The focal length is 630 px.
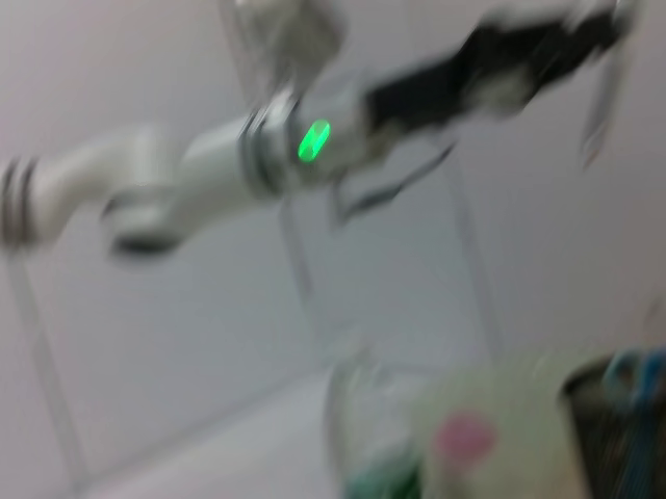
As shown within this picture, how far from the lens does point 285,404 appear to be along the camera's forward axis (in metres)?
1.00

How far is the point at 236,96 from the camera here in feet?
3.40

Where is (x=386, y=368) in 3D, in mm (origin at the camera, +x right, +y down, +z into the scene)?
(70, 176, 941)

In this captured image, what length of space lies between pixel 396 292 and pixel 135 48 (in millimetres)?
536

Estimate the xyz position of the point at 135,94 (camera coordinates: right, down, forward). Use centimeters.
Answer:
(-30.5, -23.5, 95.0)

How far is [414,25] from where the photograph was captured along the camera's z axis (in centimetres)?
70.7

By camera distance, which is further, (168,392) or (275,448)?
(168,392)

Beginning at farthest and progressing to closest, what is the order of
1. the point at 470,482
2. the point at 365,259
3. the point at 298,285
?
the point at 298,285 > the point at 365,259 > the point at 470,482

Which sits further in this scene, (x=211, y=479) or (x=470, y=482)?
(x=211, y=479)

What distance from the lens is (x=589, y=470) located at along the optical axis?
400mm

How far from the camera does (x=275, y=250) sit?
1059mm

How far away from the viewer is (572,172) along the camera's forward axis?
601 mm

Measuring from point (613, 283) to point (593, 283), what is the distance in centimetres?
2.1

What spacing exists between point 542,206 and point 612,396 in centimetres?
25.2

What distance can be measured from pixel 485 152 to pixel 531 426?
28.7 centimetres

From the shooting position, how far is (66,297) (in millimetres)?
885

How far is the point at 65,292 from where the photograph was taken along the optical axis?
88.4 cm

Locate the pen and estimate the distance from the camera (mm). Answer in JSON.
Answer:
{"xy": [600, 109], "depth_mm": 562}
